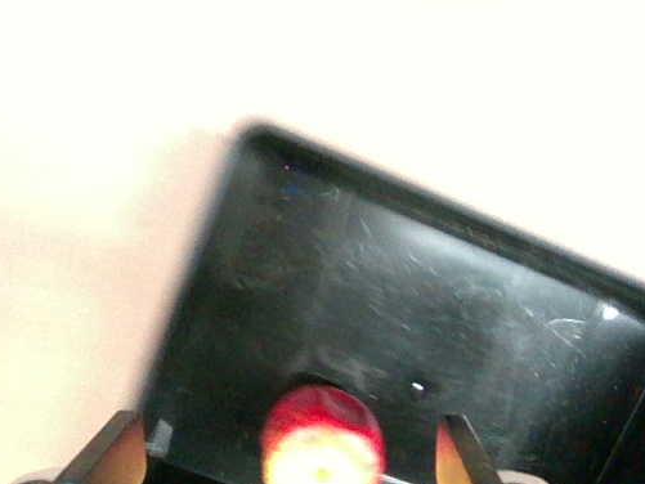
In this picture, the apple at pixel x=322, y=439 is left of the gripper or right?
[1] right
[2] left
1
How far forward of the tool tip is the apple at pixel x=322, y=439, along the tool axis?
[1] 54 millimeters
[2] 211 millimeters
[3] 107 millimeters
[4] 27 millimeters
3
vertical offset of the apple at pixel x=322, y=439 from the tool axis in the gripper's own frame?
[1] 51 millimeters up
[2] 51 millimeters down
2
